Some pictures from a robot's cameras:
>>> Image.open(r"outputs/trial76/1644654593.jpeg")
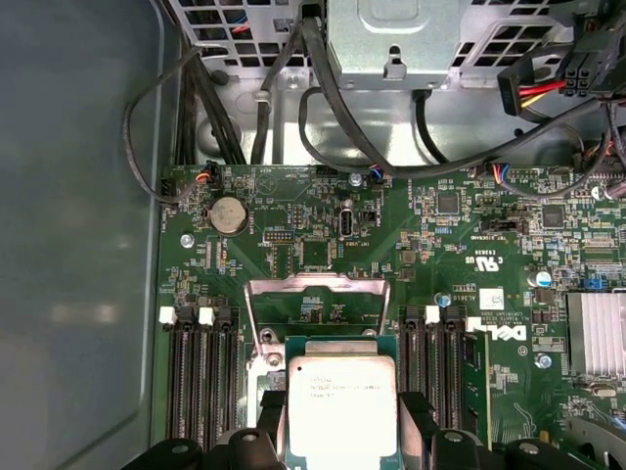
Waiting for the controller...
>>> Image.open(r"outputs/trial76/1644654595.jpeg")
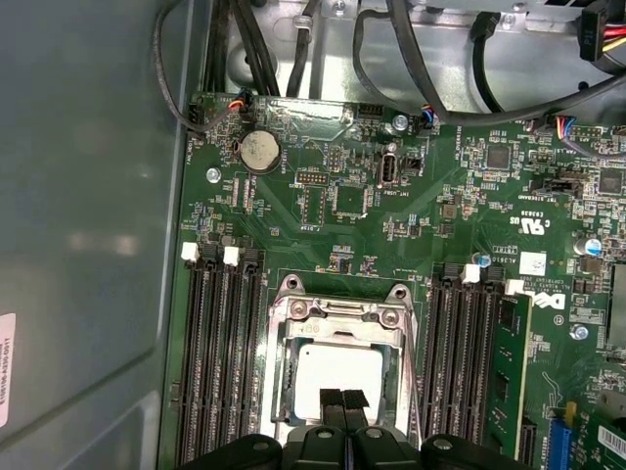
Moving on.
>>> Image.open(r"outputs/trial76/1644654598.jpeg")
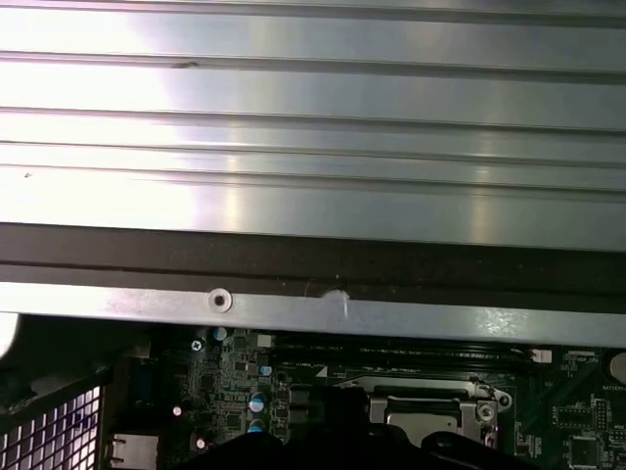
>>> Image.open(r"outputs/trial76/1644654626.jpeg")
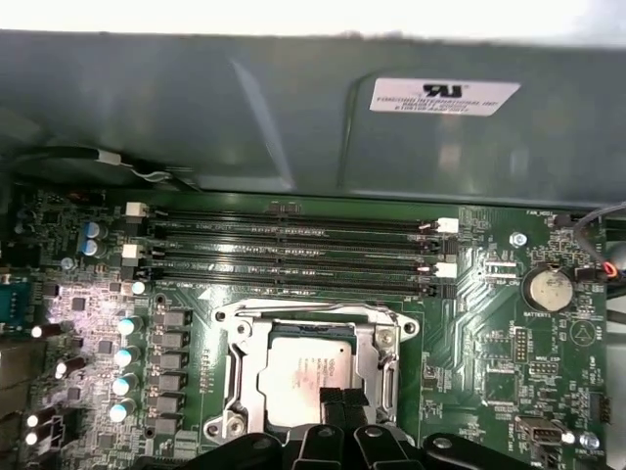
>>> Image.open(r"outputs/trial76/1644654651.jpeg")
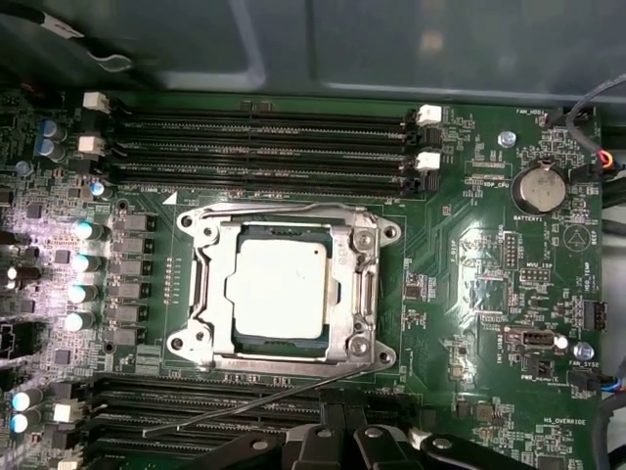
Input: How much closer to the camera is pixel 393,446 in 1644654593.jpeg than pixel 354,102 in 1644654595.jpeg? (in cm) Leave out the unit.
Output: 6.6
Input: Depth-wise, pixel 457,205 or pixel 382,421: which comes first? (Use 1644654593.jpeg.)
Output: pixel 382,421
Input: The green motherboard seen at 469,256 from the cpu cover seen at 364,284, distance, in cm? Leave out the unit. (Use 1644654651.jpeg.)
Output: 5.1
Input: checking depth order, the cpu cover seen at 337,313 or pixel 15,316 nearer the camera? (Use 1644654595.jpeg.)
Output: pixel 15,316
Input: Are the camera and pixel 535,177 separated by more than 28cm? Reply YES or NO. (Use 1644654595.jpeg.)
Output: NO
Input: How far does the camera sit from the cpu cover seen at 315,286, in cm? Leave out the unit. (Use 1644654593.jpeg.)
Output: 21.3
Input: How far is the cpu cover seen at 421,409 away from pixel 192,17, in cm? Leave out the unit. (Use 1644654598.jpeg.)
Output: 28.3
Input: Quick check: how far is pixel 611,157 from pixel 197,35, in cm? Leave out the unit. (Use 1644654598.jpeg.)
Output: 27.9
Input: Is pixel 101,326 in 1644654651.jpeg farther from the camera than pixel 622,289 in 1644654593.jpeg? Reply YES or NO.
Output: NO
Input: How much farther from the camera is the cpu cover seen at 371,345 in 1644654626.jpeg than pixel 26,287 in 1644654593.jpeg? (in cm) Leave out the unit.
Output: 5.9
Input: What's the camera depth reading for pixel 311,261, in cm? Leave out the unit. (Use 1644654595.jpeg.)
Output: 20.1
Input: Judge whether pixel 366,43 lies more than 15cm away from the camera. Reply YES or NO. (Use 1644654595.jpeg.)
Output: YES
